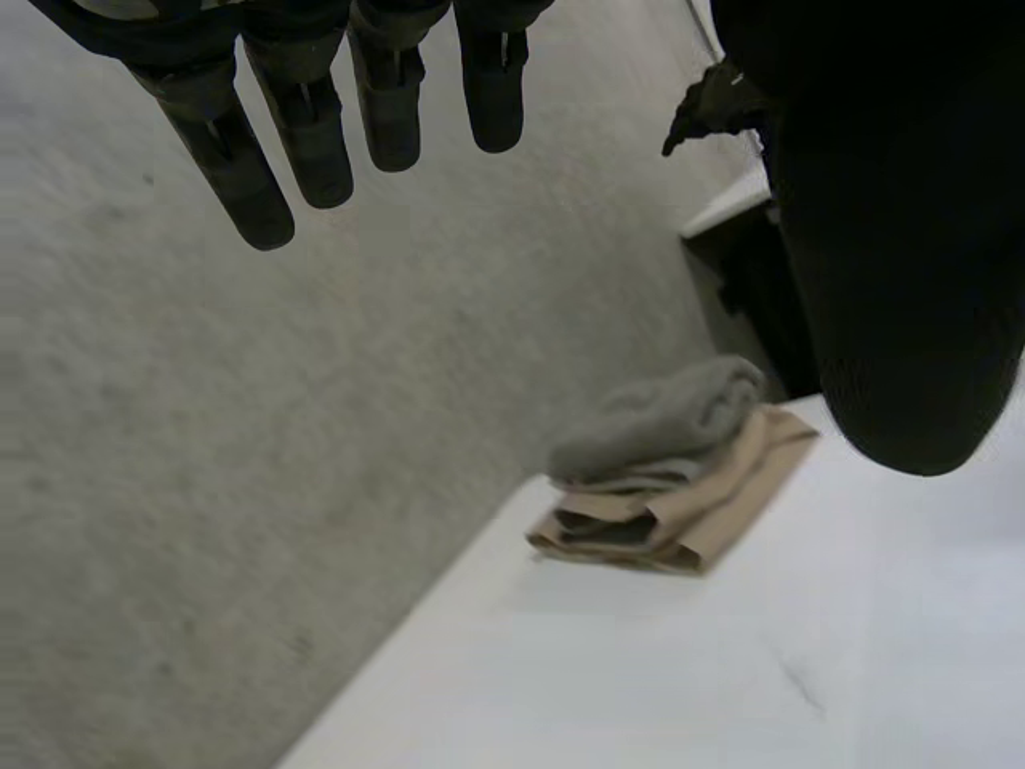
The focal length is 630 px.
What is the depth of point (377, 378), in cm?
85.3
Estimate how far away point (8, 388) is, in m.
0.555
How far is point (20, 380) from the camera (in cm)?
56.3
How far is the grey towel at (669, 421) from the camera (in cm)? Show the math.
Actual size ≈ 22.5 cm
Edges: (550, 458), (761, 393)
Size in the image = √((761 - 550)² + (458 - 393)²) = 221 px
Depth = focal length · actual size / size in the image = 630 · 22.5 / 221 = 64.1 cm
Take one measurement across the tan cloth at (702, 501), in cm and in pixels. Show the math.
Actual size ≈ 25.0 cm
Edges: (578, 559), (805, 455)
Size in the image = √((805 - 578)² + (559 - 455)²) = 250 px
